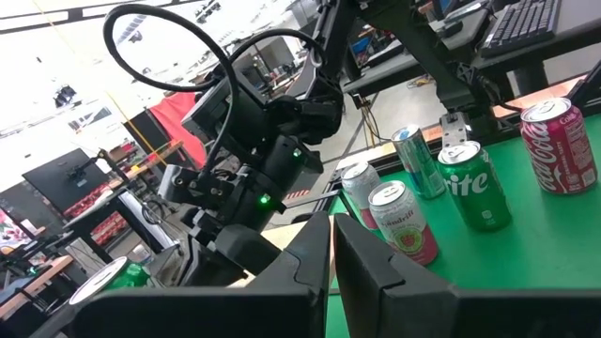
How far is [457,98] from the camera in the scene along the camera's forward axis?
0.564m

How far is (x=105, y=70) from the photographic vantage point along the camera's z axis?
4666mm

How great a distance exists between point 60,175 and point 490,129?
3.161m

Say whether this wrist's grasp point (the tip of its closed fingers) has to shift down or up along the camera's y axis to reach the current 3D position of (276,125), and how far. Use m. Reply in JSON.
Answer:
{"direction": "up", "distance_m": 0.068}

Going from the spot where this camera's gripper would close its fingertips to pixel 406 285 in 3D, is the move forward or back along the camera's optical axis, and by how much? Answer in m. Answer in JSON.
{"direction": "back", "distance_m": 0.052}

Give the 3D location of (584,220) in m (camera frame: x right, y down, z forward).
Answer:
(0.348, 0.060, 0.372)

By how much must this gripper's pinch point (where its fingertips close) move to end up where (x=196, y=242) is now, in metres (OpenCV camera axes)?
(-0.107, 0.046, 0.167)

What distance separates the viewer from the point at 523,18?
34.34 inches

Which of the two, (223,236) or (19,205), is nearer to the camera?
(223,236)

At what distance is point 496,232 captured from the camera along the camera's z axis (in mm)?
426

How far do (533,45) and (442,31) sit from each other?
25.7 cm

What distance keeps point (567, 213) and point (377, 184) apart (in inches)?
10.26

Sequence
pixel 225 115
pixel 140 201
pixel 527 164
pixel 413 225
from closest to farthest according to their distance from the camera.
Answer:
pixel 225 115 < pixel 413 225 < pixel 527 164 < pixel 140 201

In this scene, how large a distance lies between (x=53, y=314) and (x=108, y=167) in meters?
1.535

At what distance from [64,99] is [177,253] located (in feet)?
10.525

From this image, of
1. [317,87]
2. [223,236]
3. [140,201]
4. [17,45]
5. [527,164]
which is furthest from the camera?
[17,45]

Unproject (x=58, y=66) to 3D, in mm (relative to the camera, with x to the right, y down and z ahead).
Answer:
(-3569, -1542, 4391)

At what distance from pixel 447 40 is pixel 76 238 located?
10.669 ft

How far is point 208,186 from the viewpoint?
0.273 meters

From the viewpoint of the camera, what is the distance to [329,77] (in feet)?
1.181

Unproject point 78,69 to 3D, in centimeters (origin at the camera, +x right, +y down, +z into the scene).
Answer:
(-337.9, -153.2, 452.3)

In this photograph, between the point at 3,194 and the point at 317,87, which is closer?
the point at 317,87

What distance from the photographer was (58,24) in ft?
7.848

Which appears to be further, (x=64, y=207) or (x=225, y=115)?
(x=64, y=207)

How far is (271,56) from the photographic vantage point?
5165 mm

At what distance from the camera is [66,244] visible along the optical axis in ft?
8.919

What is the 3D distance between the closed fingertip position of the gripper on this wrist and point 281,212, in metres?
0.213
